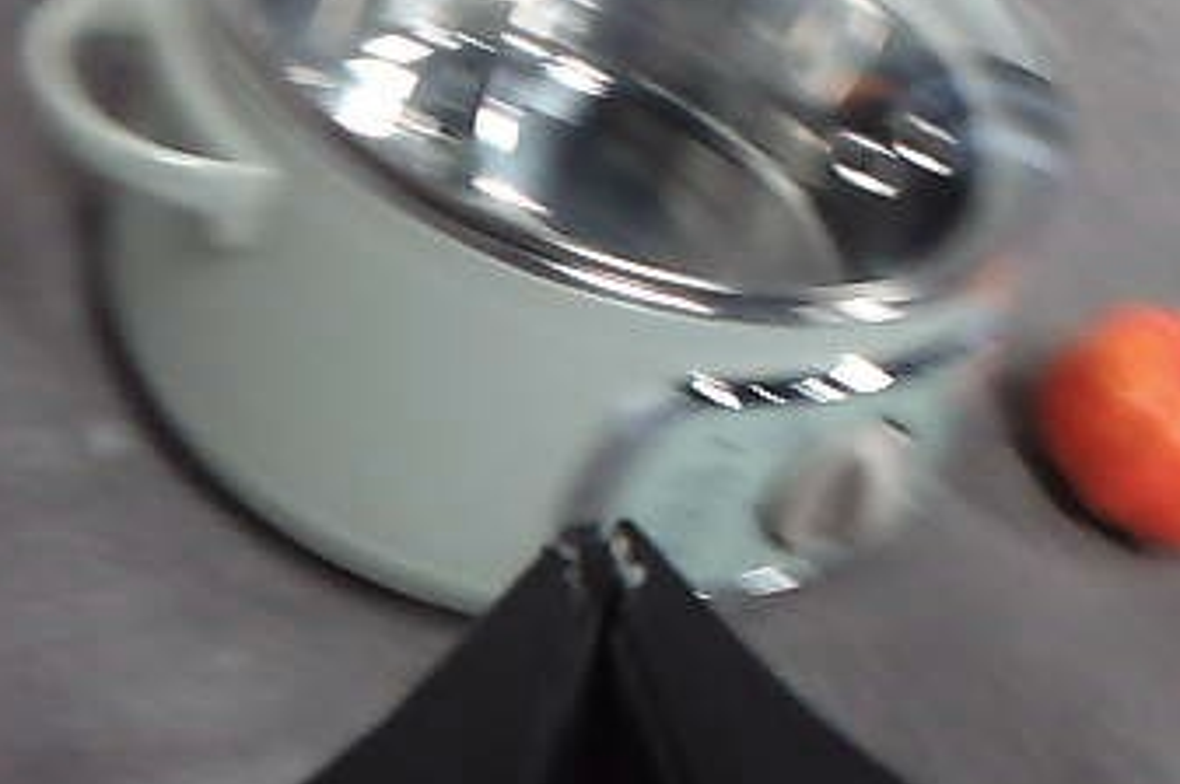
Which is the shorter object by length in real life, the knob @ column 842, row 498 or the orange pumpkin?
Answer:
the knob
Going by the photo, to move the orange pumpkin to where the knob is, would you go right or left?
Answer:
left
